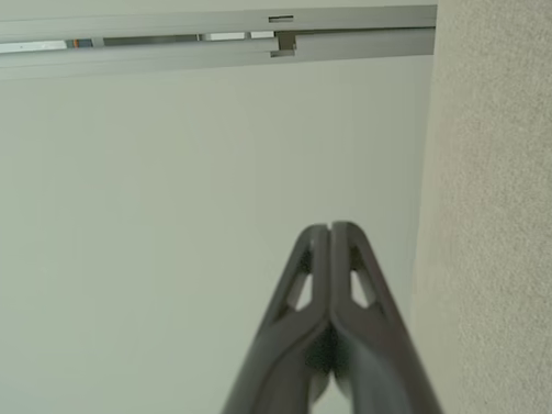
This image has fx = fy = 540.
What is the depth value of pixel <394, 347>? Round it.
7 centimetres, roughly.
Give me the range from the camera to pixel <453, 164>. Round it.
About 38 centimetres from the camera.
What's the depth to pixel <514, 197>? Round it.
Roughly 28 centimetres from the viewpoint.
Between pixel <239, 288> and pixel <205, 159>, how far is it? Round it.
Close to 28 centimetres.
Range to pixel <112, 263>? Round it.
Depth: 98 centimetres.
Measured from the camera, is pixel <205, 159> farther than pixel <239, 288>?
no
